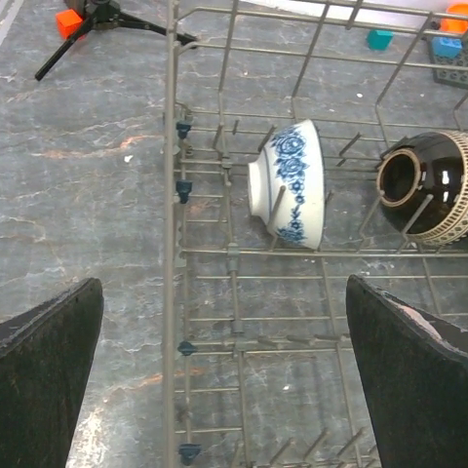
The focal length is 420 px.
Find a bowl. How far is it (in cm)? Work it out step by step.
Position in the image: (289, 166)
Edges: (286, 128), (286, 241)
Size in the image = 241 - 128 = 113 px
Physical size: about 9.8 cm
Depth = focal length * physical size / size in the image = 420 * 9.8 / 113 = 36.4 cm
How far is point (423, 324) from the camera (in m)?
0.098
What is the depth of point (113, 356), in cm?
36.9
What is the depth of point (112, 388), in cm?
35.8
